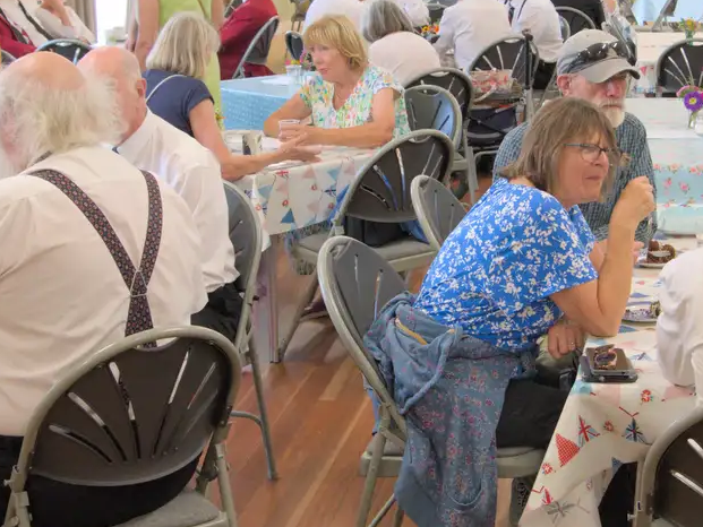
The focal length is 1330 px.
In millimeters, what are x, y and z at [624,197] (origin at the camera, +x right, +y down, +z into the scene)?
(553, -133, 2658)

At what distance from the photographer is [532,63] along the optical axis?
24.1 ft

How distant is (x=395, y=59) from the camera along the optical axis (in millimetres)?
5943

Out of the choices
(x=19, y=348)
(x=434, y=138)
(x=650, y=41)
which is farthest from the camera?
(x=650, y=41)

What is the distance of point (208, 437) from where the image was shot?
8.54 feet

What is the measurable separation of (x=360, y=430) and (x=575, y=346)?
1.51 metres

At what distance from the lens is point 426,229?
3.33 meters

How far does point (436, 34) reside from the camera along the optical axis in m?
9.46

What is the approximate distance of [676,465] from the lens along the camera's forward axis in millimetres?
2084

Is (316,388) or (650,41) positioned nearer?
(316,388)

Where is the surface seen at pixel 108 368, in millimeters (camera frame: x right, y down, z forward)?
(-406, 174, 2327)

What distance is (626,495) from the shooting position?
107 inches

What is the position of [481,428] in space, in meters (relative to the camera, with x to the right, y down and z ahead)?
(0.25, 0.32, 2.60)

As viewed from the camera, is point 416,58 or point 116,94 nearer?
point 116,94

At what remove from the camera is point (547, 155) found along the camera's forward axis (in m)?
2.64

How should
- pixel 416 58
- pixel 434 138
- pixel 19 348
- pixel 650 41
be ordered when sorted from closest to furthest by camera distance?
pixel 19 348 → pixel 434 138 → pixel 416 58 → pixel 650 41

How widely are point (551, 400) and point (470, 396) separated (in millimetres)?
197

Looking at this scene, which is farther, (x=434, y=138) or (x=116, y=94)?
(x=434, y=138)

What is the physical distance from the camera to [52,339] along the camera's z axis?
2436mm

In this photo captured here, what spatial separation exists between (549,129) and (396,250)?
1.82m

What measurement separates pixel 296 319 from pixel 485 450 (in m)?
2.20

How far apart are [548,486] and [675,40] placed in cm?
548

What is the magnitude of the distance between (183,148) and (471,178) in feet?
8.96
